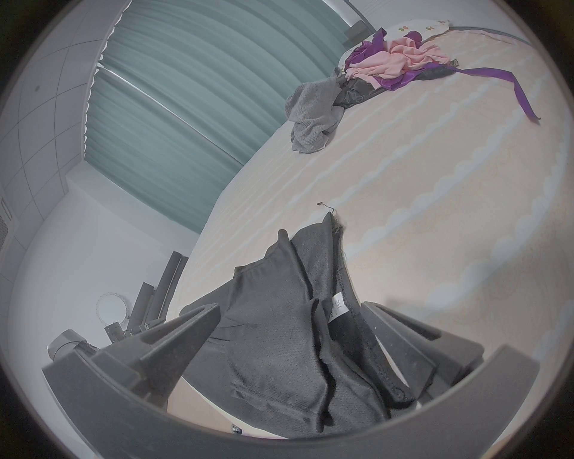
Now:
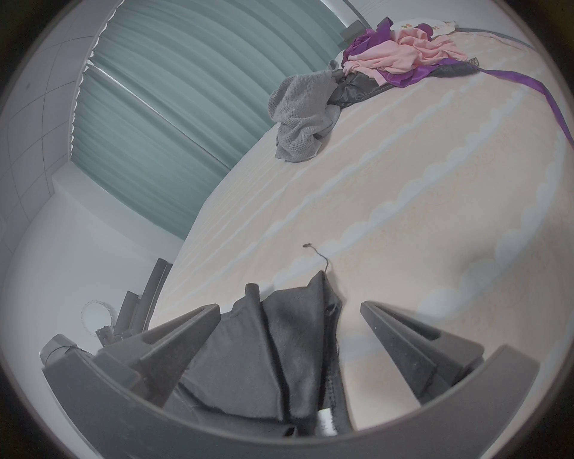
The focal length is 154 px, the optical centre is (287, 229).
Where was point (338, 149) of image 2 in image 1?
[341, 142]
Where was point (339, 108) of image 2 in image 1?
[343, 109]
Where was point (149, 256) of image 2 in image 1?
[164, 249]
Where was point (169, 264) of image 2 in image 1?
[185, 257]
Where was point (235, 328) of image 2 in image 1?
[268, 265]
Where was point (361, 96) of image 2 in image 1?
[361, 99]
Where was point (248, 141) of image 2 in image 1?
[260, 138]
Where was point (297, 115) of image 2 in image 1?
[309, 116]
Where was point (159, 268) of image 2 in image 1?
[174, 260]
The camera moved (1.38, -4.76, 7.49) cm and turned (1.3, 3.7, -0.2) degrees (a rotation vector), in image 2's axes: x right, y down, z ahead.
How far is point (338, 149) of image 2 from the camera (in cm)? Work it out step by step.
In image 1: (341, 142)
Lens distortion: too large to triangulate
Depth ≈ 20.5 cm
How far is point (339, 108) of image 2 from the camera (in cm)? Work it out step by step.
In image 1: (343, 109)
Lens distortion: too large to triangulate
Depth ≈ 28.1 cm
